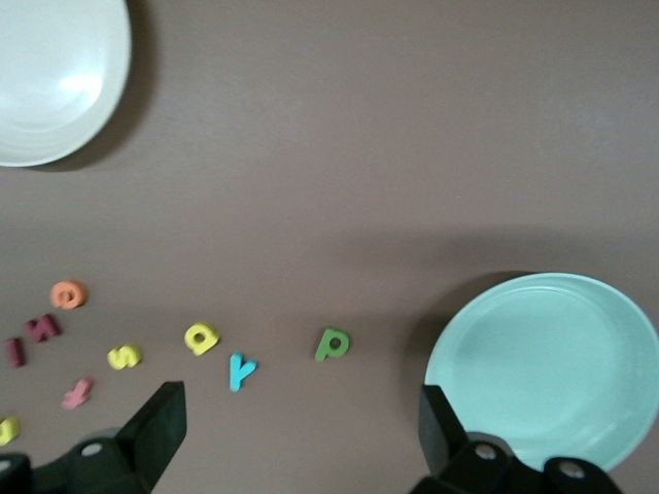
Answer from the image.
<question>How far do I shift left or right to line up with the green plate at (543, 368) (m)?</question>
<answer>0.201 metres to the right</answer>
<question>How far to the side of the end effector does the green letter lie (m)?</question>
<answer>0.013 metres to the right</answer>
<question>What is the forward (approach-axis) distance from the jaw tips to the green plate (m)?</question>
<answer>0.180 metres</answer>
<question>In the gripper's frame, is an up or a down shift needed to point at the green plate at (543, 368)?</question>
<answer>down</answer>
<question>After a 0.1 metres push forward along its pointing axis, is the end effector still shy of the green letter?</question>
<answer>yes</answer>
